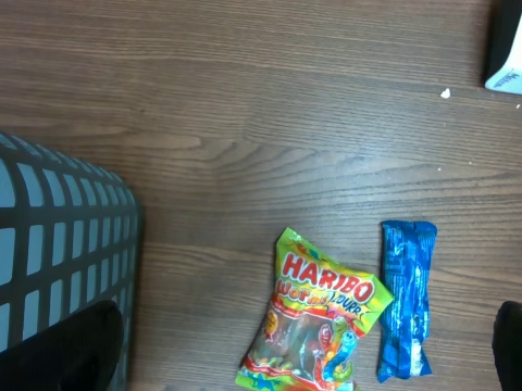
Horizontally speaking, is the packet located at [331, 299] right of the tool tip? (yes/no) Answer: Yes
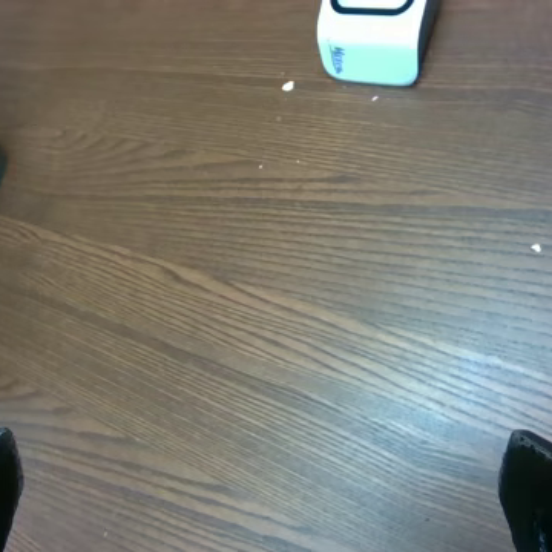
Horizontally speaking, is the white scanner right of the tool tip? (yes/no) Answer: Yes
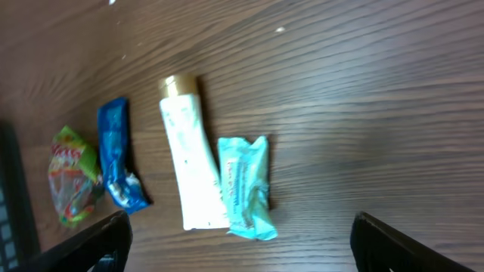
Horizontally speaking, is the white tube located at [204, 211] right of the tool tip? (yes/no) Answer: No
